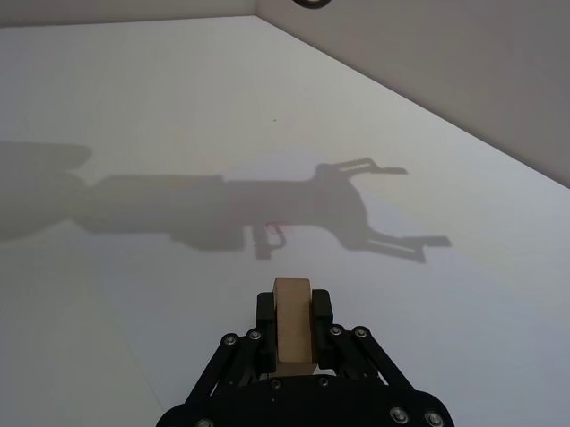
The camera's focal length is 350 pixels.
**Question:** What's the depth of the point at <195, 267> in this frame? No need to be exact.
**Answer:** 246 mm

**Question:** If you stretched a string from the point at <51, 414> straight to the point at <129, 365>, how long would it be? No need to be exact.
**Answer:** 40 mm

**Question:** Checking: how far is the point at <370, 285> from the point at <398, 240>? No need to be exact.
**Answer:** 50 mm

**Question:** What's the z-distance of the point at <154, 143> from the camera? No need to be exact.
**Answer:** 344 mm

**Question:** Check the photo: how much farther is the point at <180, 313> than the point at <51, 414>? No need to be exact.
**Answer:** 47 mm

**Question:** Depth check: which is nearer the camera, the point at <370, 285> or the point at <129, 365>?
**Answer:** the point at <129, 365>

